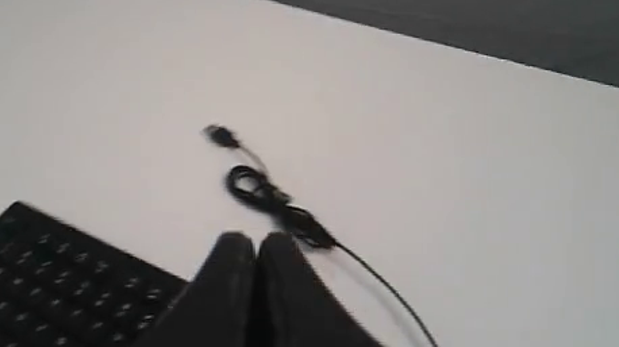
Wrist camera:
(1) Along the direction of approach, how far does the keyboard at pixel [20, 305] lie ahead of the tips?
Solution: about 30.0 cm
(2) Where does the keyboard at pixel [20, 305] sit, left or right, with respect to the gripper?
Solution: left
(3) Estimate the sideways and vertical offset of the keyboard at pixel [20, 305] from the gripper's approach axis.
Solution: 15.8 cm left / 20.8 cm down
